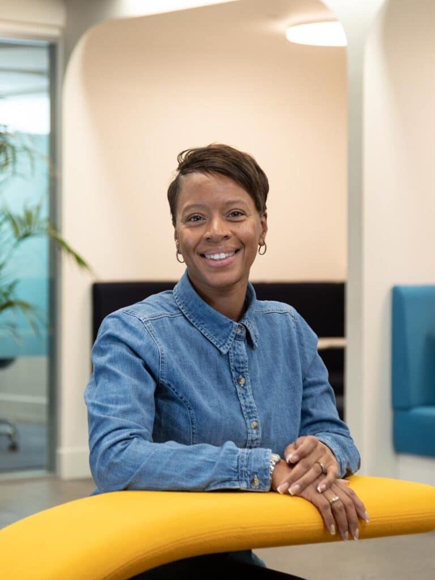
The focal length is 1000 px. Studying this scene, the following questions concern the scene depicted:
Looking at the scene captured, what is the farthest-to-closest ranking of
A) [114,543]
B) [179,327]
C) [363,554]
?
[363,554], [179,327], [114,543]

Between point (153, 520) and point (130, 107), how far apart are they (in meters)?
5.39

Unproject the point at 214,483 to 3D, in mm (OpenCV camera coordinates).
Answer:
(-4, 323, 1666)

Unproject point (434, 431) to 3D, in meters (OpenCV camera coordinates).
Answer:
(1.10, 0.72, 5.04)

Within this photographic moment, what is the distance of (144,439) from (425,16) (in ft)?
13.6

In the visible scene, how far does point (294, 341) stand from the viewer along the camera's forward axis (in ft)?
6.35

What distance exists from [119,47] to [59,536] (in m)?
5.39

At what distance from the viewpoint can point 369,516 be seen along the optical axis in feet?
5.48

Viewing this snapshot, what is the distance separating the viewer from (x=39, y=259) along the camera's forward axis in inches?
252

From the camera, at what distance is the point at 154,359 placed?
174 cm

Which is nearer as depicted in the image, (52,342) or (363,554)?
(363,554)

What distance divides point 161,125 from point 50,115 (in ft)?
2.49

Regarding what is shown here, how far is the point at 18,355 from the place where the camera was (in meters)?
6.38

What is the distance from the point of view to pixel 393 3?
16.8ft

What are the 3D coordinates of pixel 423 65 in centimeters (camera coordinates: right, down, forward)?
(111, -121, 539)

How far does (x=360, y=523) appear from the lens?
65.6 inches

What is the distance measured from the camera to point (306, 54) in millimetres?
7090

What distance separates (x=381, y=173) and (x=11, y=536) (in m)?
3.92

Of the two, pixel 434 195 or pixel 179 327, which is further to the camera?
pixel 434 195

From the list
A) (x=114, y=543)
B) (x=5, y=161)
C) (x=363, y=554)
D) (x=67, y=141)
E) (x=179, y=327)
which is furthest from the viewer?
(x=67, y=141)

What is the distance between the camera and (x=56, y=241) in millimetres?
6094

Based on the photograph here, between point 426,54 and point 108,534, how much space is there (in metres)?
4.44
